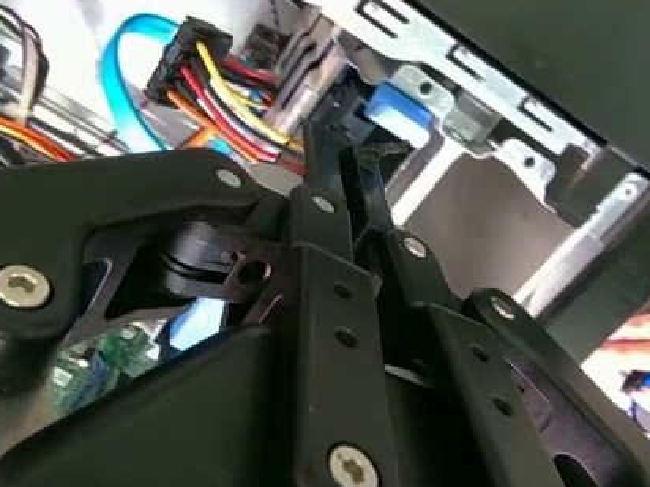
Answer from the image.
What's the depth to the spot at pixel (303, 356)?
It's 0.077 metres away.
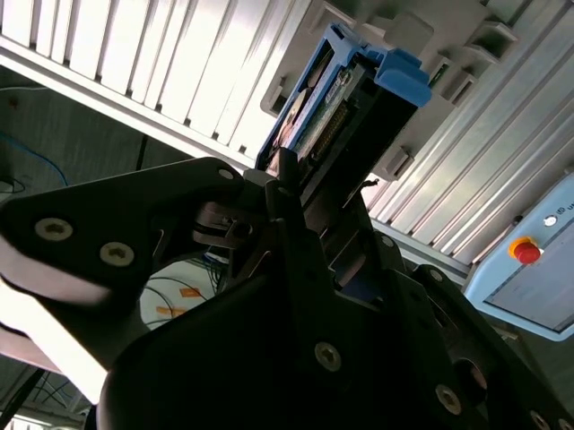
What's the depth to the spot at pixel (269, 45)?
It's 0.405 metres away.
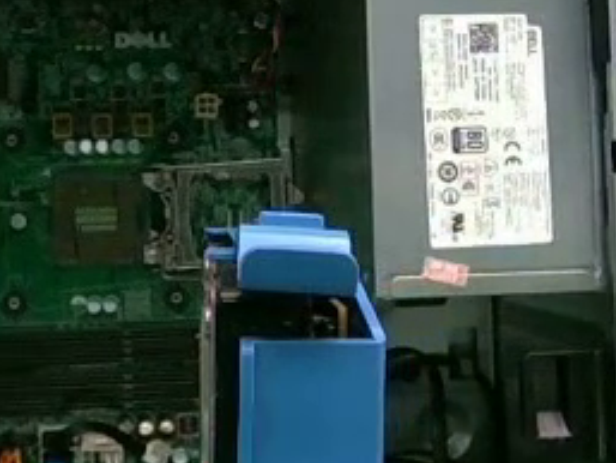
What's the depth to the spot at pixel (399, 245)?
It's 0.317 metres away.
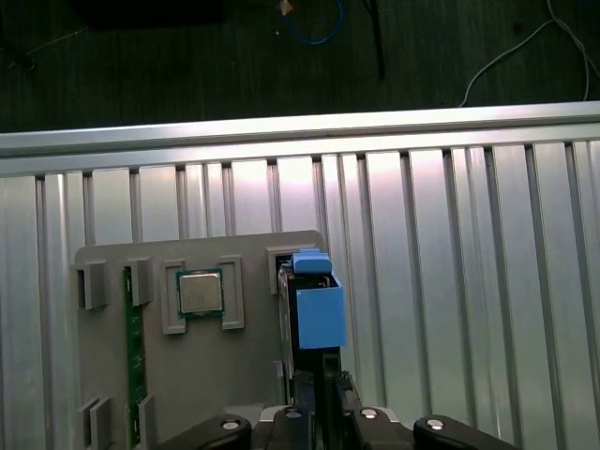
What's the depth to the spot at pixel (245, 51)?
It's 1.151 metres away.
